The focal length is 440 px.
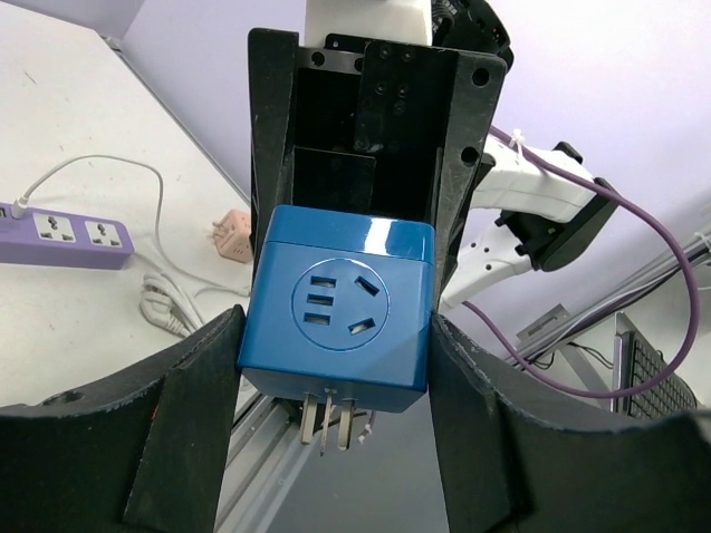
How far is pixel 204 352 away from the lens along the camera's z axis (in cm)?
10.5

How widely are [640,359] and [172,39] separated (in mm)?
1005

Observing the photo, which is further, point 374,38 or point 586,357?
point 586,357

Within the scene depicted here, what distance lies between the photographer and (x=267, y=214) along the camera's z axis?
6.81 inches

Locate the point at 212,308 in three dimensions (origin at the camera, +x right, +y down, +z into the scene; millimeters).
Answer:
(-189, 55, 576)

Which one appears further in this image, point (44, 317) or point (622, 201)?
point (622, 201)

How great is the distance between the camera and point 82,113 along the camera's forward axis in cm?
63.4

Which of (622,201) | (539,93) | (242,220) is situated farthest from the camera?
(539,93)

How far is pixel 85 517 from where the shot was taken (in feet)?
0.211

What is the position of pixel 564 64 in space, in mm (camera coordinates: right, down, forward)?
(341, -331, 710)

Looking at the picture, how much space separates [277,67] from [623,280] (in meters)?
0.802

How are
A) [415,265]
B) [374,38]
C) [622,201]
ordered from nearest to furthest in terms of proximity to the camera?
[415,265], [374,38], [622,201]

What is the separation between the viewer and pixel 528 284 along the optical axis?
833 millimetres

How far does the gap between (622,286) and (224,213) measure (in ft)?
2.321

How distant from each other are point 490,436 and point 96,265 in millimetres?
503

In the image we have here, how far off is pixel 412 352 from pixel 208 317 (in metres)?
0.476

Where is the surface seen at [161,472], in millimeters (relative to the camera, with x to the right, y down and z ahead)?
(-37, 39, 83)

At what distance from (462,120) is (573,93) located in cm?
66.1

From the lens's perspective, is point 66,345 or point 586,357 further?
point 586,357

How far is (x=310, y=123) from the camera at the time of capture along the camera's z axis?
0.210 m

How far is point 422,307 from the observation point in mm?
138

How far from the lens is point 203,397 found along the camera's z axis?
105 millimetres

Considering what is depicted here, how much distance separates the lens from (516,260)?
522mm
